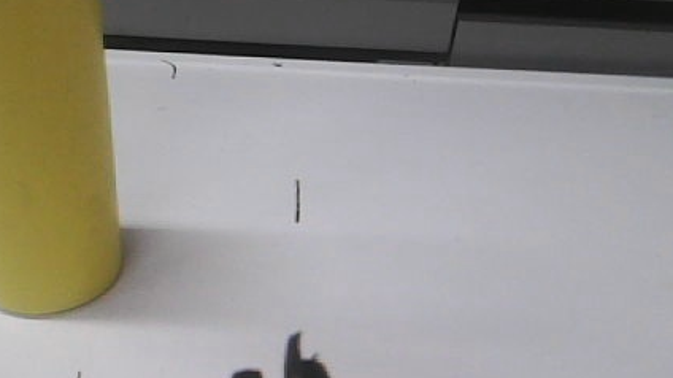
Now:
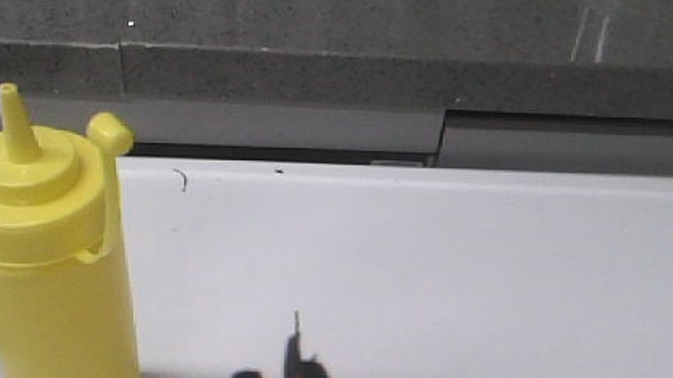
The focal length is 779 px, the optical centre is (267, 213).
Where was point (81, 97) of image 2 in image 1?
out of view
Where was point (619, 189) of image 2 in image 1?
[647, 88]
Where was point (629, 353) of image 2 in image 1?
[672, 224]
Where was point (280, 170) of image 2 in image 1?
[279, 64]
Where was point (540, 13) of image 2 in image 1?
out of view
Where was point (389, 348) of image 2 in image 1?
[402, 215]
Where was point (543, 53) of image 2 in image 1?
out of view
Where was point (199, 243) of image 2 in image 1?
[188, 121]
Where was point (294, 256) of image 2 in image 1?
[294, 135]
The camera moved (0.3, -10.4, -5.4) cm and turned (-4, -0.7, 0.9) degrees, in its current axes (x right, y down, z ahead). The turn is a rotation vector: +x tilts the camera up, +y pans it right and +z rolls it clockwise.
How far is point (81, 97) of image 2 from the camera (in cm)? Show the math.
Match in image 1: out of view, so can't triangulate
Depth ~ 53.9 cm
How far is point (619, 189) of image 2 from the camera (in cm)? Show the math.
Match in image 1: (647, 88)
Lens distortion: small
Without the rotation = (647, 88) rotated by (4, 0.7, -0.9) degrees = (662, 24)
Parallax in y = 24 - 189 = -165 px
Pixels from centre = 24 - 213 = -189 px
Depth = (focal length * move down - pixels from centre * move ahead) / parallax = (779 * (-10.4) - (-189) * (-5.4)) / (-165) = (-8101.6 - 1020.6) / (-165) = -9122.2 / (-165) = 55.3 cm
